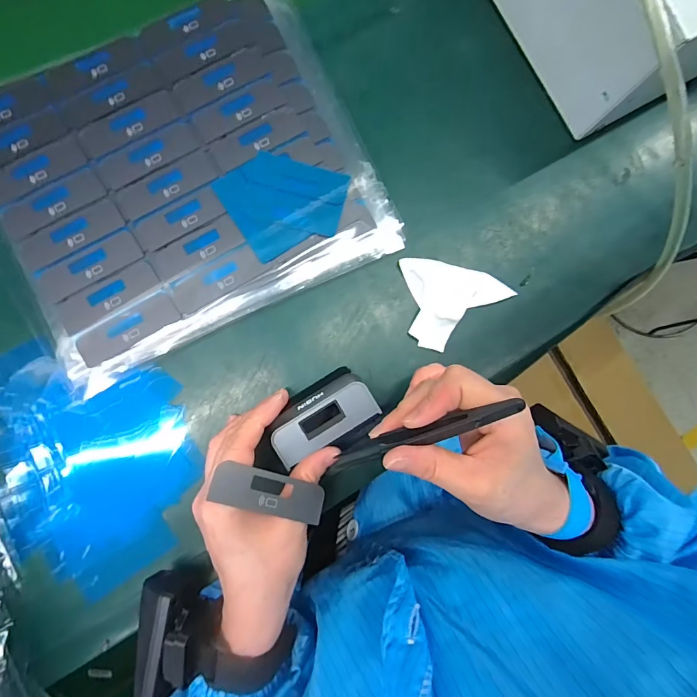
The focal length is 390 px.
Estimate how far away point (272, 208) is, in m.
0.286
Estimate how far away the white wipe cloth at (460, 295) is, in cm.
30.2
